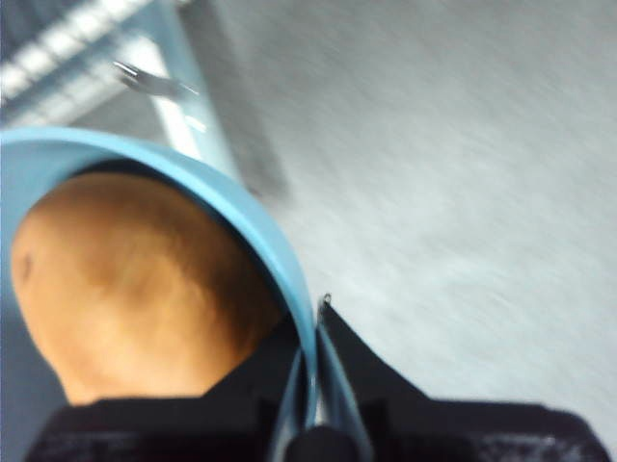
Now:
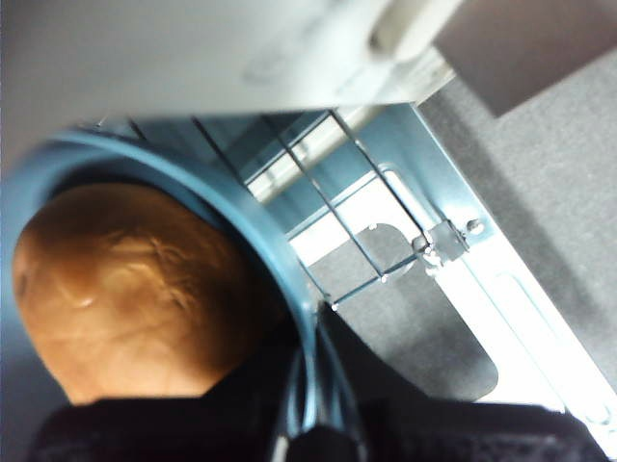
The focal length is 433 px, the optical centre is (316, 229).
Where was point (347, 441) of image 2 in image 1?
on the gripper
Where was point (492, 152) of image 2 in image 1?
[247, 64]
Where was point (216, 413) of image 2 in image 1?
on the gripper
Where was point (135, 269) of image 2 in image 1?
moved
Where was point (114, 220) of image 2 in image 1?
moved
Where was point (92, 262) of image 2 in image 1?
moved
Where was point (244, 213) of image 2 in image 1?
moved
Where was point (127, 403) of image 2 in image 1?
on the gripper
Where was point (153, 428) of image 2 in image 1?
on the gripper
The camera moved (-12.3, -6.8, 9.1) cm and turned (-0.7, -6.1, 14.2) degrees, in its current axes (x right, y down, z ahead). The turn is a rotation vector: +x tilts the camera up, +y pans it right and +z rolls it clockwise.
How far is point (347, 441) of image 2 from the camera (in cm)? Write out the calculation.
Match in image 1: it moves with the camera, so can't triangulate
Depth by eye: about 7.2 cm
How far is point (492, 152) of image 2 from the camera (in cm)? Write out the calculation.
Match in image 1: (247, 64)
Lens distortion: small
With the camera's turn undone = (247, 64) rotated by (0.7, 6.1, -14.2) degrees = (255, 77)
Shift in x = 255 - 492 = -237 px
Pixels from centre = 255 - 316 = -61 px
Depth = (focal length * move right - pixels from centre * move ahead) / shift = (433 * (-12.3) - (-61) * 9.1) / (-237) = (-5325.9 - (-555.1)) / (-237) = -4770.8 / (-237) = 20.1 cm
